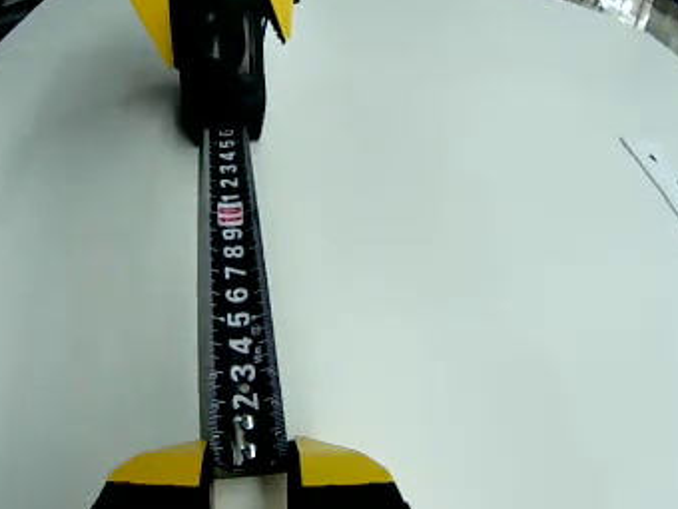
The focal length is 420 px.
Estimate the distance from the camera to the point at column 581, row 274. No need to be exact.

19 cm

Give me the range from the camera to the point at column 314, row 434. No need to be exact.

13 cm

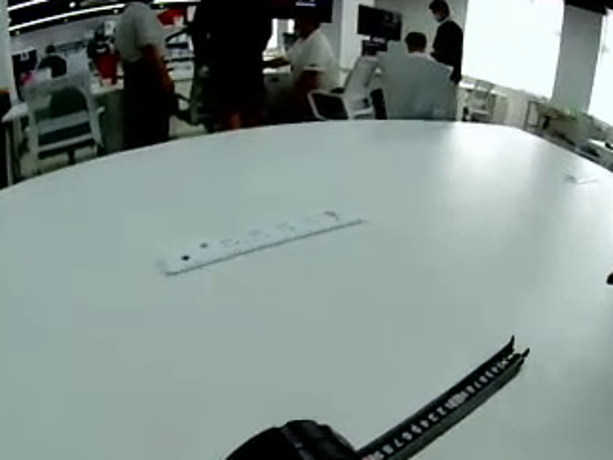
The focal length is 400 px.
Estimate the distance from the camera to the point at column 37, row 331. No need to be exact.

34 cm

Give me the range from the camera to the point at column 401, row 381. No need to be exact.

31 cm

